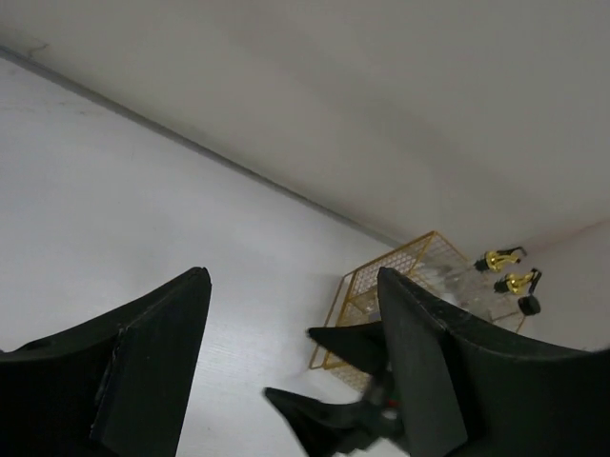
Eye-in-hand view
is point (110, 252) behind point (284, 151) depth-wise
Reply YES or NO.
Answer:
NO
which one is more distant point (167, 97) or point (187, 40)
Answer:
point (167, 97)
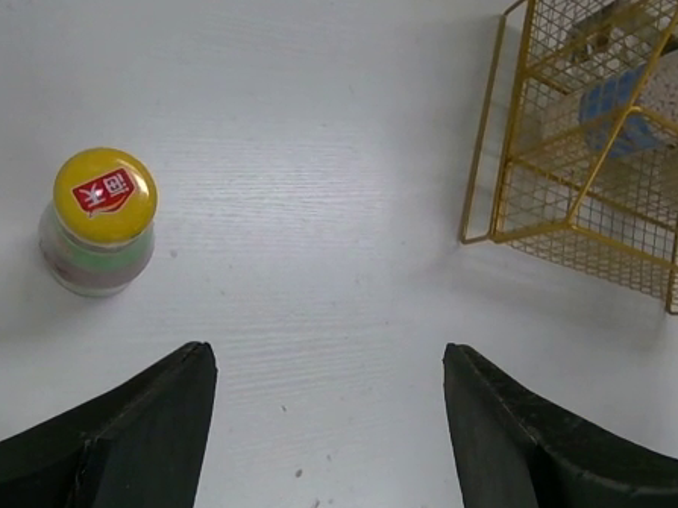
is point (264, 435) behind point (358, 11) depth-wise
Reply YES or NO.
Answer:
NO
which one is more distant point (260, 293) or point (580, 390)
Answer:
point (580, 390)
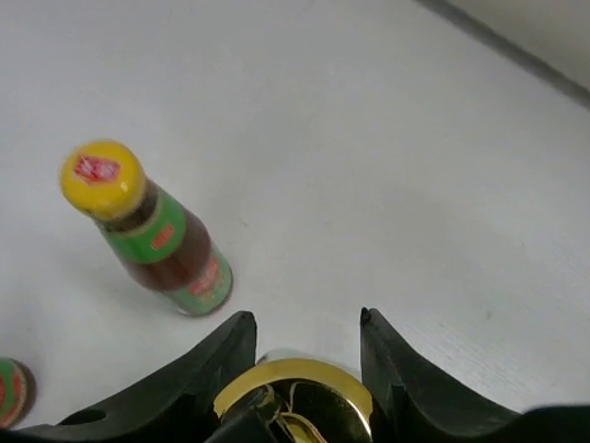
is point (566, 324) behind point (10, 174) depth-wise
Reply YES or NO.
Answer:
NO
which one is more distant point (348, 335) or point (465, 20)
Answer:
point (465, 20)
